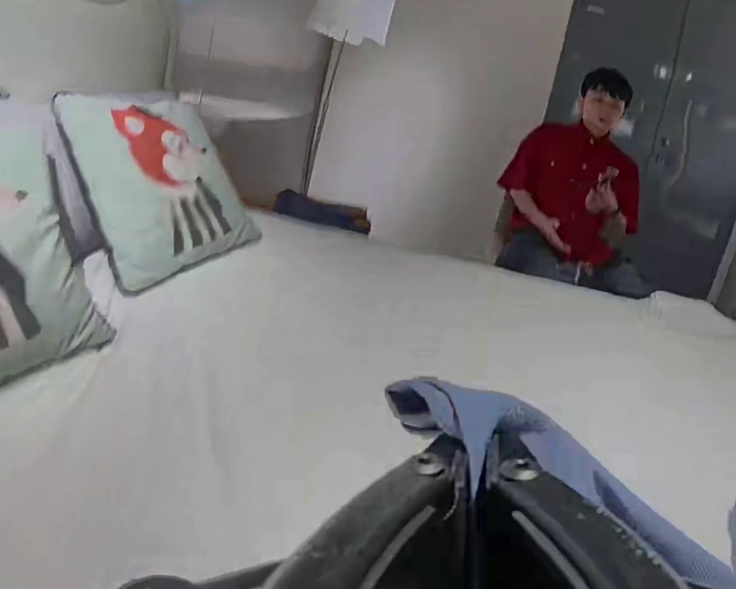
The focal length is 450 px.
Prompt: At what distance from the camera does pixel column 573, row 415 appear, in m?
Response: 0.593 m

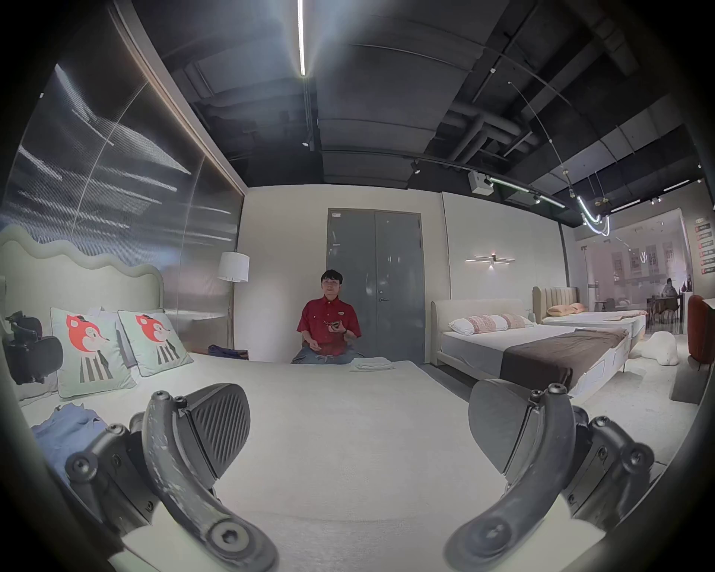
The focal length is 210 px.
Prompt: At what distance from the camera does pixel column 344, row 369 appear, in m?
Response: 1.190 m

